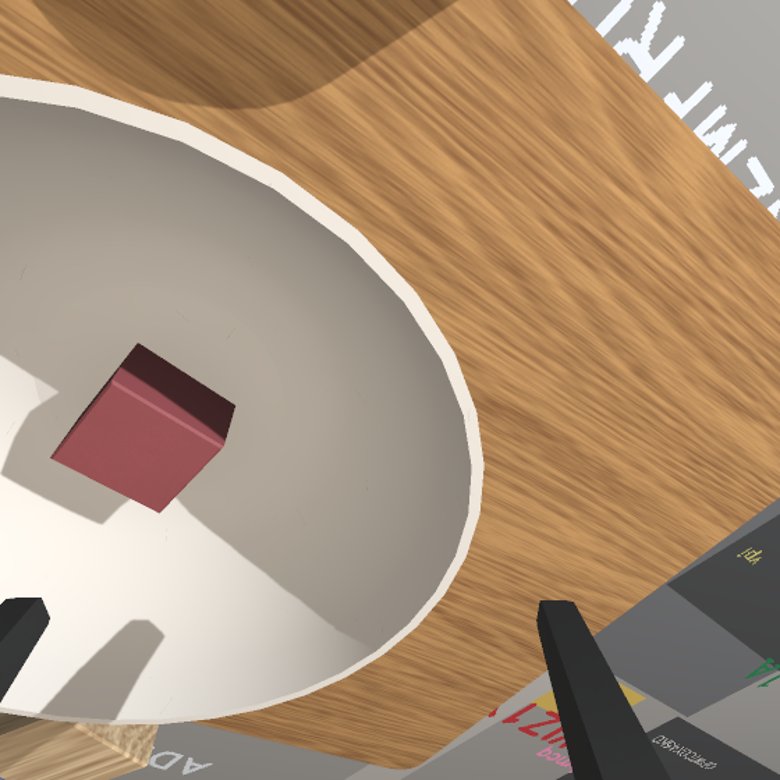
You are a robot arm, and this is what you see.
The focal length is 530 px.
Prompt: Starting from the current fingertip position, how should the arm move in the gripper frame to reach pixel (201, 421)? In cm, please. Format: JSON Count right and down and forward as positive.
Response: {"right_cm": -3.7, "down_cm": -0.5, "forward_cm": 6.2}

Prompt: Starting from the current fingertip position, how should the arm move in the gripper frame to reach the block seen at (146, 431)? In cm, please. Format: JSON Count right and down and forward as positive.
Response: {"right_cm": -5.0, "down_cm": -0.6, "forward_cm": 5.5}

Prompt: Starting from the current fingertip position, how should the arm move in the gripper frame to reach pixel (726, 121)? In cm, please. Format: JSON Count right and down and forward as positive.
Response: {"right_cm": 11.1, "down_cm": -8.4, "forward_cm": 9.4}

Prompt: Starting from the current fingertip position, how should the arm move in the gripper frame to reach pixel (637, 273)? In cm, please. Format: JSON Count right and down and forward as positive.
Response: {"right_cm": 9.6, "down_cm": -4.1, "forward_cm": 9.5}

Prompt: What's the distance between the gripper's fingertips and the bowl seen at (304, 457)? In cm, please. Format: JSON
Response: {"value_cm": 8.6}

